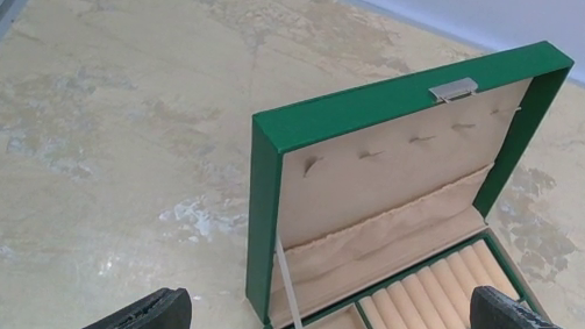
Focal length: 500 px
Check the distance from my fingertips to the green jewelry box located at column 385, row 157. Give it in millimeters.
187 mm
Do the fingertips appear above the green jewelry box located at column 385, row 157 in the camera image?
no
